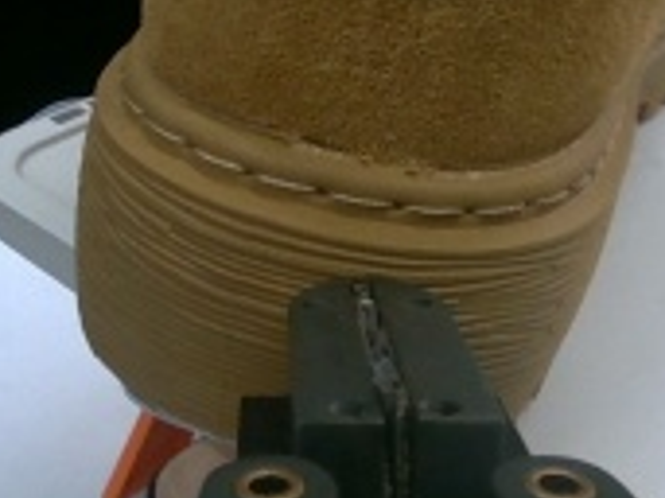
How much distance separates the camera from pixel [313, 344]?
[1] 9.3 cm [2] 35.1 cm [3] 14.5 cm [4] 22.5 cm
[1] 9.3 cm
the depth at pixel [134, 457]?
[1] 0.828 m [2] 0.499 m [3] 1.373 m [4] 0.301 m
[4] 0.301 m
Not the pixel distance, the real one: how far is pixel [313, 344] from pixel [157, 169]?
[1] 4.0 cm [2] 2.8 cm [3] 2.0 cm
[1] 4.0 cm
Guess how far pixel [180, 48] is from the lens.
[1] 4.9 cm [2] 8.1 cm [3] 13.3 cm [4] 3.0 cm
[3] 13.3 cm
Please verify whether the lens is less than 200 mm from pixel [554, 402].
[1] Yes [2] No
[1] Yes
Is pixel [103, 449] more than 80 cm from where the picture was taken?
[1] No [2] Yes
[1] No
